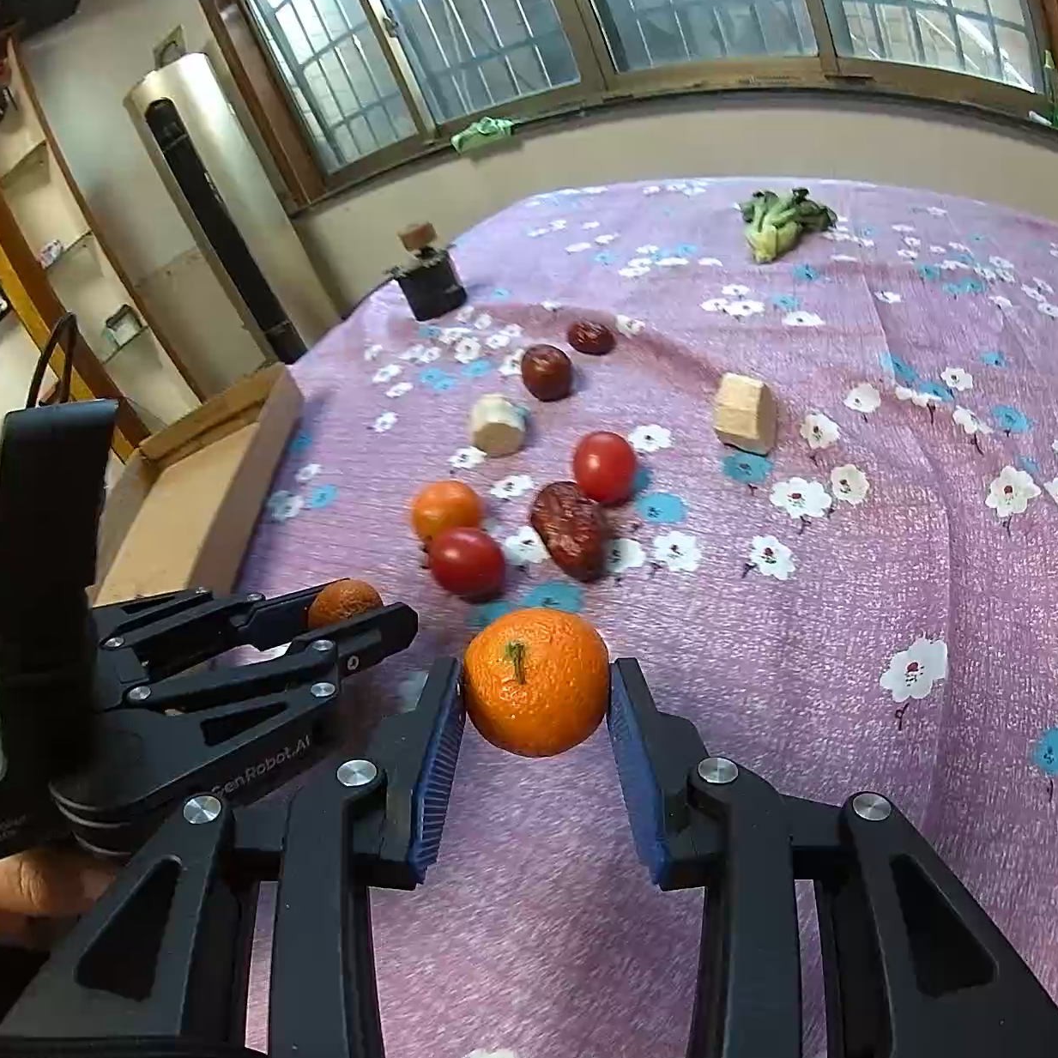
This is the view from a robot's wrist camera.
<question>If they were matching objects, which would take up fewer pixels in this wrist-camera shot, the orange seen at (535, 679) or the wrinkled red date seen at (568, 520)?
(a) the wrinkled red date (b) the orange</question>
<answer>(a) the wrinkled red date</answer>
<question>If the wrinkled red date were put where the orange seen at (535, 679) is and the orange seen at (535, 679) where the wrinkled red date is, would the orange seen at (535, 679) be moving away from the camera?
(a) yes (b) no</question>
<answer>(a) yes</answer>
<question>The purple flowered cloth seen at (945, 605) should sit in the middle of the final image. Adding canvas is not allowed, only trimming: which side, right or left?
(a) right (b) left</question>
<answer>(b) left</answer>
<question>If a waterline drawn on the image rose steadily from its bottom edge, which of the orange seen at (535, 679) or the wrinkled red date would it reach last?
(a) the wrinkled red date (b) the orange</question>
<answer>(a) the wrinkled red date</answer>
